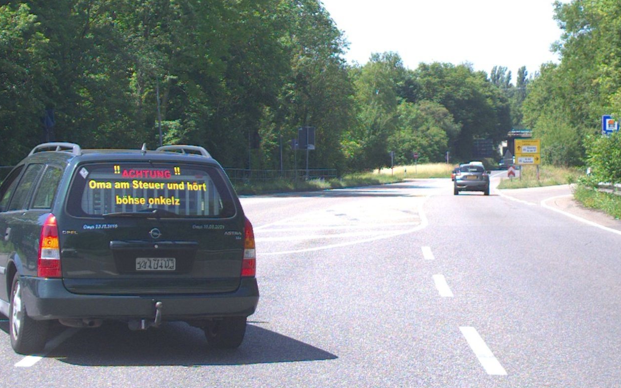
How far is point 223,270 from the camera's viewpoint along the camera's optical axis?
37.8 feet

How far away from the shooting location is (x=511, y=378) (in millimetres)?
11165

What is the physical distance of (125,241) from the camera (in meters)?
11.3

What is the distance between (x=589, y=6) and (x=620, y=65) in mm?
3818

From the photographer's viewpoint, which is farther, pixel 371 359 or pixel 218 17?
pixel 218 17

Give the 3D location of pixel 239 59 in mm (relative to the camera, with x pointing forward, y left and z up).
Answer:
(77324, 3235, 6074)

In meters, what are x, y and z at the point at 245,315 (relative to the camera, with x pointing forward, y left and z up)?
(11.49, 0.44, -0.81)

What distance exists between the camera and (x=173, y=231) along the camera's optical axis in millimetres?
11375

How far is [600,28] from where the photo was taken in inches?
2751

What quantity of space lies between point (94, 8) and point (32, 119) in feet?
34.8

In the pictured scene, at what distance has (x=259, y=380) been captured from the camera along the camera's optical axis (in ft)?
36.0

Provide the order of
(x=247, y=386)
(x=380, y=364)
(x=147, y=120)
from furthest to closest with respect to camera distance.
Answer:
(x=147, y=120) > (x=380, y=364) > (x=247, y=386)

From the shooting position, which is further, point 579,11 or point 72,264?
point 579,11

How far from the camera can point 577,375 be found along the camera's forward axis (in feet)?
36.9

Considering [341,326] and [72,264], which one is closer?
[72,264]

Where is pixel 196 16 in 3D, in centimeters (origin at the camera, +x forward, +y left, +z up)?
(7167, 481, 745)

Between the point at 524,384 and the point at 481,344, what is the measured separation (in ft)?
6.82

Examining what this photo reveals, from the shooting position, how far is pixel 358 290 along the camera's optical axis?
1787 centimetres

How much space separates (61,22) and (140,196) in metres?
51.7

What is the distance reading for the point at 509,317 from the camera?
1509 cm

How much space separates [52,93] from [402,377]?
166 feet

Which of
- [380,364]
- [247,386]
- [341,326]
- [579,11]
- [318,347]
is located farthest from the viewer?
[579,11]

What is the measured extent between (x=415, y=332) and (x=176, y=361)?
9.10 feet
